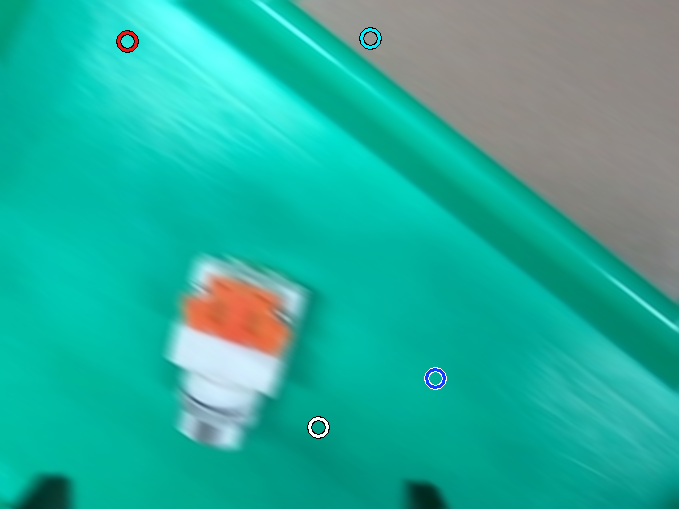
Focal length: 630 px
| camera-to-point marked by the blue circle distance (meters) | 0.23 |
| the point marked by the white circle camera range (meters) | 0.24 |
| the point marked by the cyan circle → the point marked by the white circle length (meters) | 0.14 |
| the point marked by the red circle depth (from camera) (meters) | 0.21 |
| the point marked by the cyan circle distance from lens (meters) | 0.21 |
